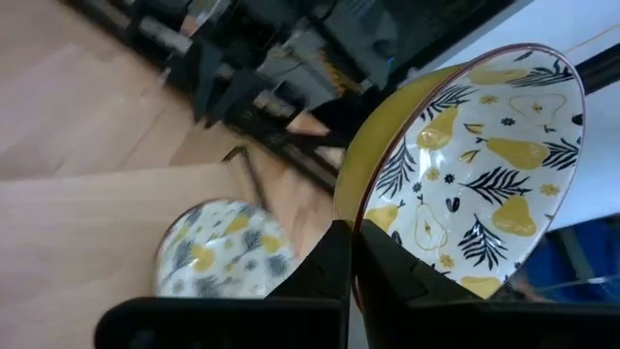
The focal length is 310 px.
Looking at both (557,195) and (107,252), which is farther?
(107,252)

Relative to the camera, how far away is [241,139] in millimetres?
544

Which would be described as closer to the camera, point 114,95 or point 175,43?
point 175,43

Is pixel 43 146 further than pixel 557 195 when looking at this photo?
Yes

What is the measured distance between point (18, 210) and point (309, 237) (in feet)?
1.409

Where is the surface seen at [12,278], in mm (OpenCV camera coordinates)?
(-186, 62, 192)

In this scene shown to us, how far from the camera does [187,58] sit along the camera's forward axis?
1.007 ft

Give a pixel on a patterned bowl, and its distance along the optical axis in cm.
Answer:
(475, 174), 16.4 cm

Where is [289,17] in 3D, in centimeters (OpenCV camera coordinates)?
(-2.3, -15.9, 30.9)

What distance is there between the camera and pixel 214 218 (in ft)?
0.806

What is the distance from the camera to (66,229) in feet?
0.716

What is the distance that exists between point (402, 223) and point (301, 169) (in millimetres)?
487

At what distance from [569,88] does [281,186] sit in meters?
0.478

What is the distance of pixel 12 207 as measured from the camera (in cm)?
20.3

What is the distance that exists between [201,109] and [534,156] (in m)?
0.259

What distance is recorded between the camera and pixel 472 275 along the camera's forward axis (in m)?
0.155

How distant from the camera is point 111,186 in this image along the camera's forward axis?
0.249m

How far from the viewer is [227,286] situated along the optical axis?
0.826ft
